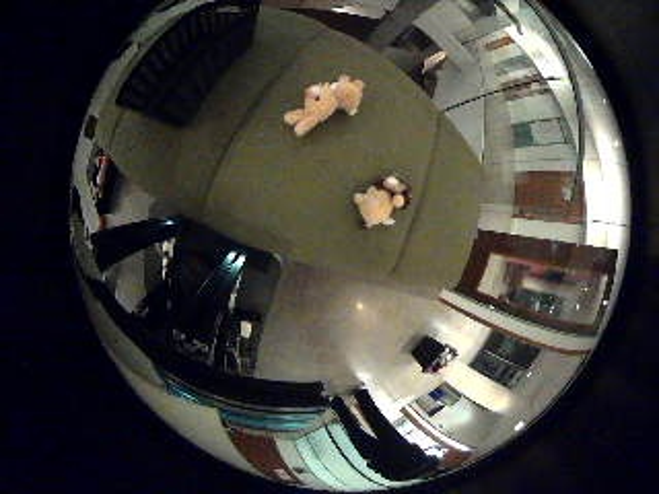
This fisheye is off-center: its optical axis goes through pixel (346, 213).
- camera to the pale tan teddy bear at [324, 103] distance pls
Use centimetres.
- It's roughly 27.5 cm from the lens.
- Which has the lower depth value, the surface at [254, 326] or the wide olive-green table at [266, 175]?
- Pretty sure it's the wide olive-green table at [266, 175].
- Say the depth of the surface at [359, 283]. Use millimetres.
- Maybe 965 mm.
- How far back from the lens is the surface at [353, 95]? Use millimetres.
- Its depth is about 289 mm.
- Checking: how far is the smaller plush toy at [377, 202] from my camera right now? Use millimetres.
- The depth is 319 mm.
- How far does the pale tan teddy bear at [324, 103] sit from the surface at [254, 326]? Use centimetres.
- Somewhere around 69.5 cm.
